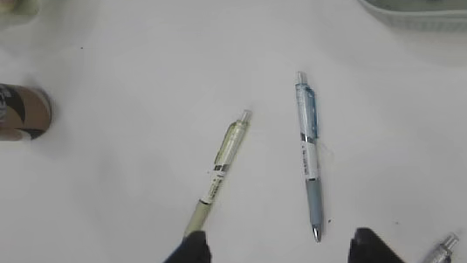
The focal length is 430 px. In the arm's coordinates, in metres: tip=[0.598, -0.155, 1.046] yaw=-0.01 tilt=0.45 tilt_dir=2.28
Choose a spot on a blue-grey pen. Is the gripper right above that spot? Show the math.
Blue-grey pen: at (305, 94)
Where the gripper would land: (363, 155)
Gap right in the image: about -0.050 m
Gap up in the image: about 0.053 m
Image right, in the arm's axes = (cos(yaw), sin(yaw)) = (cos(-0.01), sin(-0.01)) = (1.000, -0.010)
Image up, in the arm's axes = (-sin(yaw), cos(yaw)) = (0.010, 1.000)
Move = gap right * image right + gap up * image up = -0.050 * (1.000, -0.010) + 0.053 * (0.010, 1.000) = (-0.049, 0.053) m
New position = tip + move = (0.598, -0.155) + (-0.049, 0.053) = (0.549, -0.102) m
Length of the move = sqrt((-0.049)^2 + 0.053^2) = 0.072 m
Lined up (within 0.02 m)? 0.072 >= 0.02, so no
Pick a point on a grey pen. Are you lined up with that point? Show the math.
Grey pen: at (437, 262)
Where the gripper would land: (363, 155)
Gap right in the image: about 0.061 m
Gap up in the image: about -0.082 m
Image right, in the arm's axes = (cos(yaw), sin(yaw)) = (cos(-0.01), sin(-0.01)) = (1.000, -0.010)
Image up, in the arm's axes = (-sin(yaw), cos(yaw)) = (0.010, 1.000)
Move = gap right * image right + gap up * image up = 0.061 * (1.000, -0.010) + (-0.082) * (0.010, 1.000) = (0.060, -0.083) m
New position = tip + move = (0.598, -0.155) + (0.060, -0.083) = (0.658, -0.238) m
Length of the move = sqrt(0.060^2 + (-0.083)^2) = 0.102 m
Lined up (within 0.02 m)? 0.102 >= 0.02, so no
